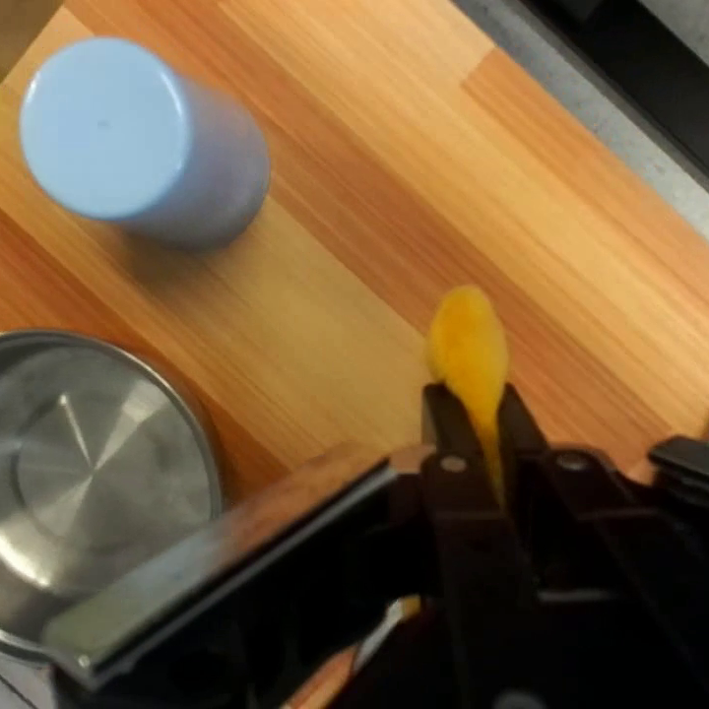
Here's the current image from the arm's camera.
> Could you work out how the upturned cup at [140, 142] must move to reach the carrot at [467, 339], in terms of the camera's left/right, up/down and forward/back? Report lengths in centimetres.
Right by 7.5 centimetres, down by 4.3 centimetres and forward by 1.6 centimetres.
> I need the carrot at the pot at [53, 483]. Do I move it left or right in the picture?
Left.
> With respect to the pot at [53, 483], does the carrot appear down or up in the frame?
Up.
> Does the upturned cup measure less than 2 centimetres in width?
No.
